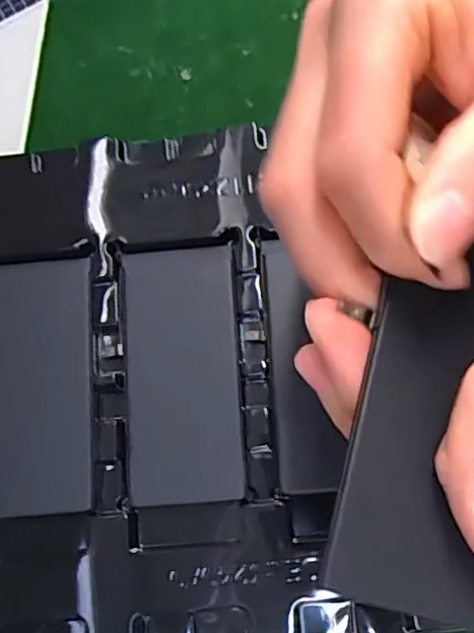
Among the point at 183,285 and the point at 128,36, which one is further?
the point at 128,36

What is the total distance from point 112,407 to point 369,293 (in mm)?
140

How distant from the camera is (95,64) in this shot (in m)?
0.396

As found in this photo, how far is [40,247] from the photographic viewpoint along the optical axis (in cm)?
27.8

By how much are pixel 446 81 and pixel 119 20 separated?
296mm

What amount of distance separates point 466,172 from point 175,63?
11.44 inches

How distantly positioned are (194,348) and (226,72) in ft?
0.650

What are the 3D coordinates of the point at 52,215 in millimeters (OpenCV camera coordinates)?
(-80, -42, 280)

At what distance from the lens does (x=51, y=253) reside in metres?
0.277

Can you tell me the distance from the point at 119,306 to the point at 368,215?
0.490 feet

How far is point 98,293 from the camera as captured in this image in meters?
0.274

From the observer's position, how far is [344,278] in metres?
0.161

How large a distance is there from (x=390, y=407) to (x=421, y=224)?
0.045 metres

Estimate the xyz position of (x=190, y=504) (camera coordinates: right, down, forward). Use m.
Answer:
(-0.019, 0.076, 0.240)

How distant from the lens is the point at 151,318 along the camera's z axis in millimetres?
269

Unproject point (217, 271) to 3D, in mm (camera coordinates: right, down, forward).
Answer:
(-8, -19, 271)

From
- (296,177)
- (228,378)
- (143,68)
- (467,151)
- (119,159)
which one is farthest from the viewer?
(143,68)

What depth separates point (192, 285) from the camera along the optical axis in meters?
0.271

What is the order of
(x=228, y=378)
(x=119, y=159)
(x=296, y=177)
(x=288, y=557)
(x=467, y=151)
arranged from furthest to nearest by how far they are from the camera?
(x=119, y=159) > (x=228, y=378) > (x=288, y=557) > (x=296, y=177) > (x=467, y=151)

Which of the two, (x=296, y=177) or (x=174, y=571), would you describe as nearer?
(x=296, y=177)

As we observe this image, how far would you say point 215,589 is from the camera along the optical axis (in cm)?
22.4

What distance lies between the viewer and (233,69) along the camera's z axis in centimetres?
38.5
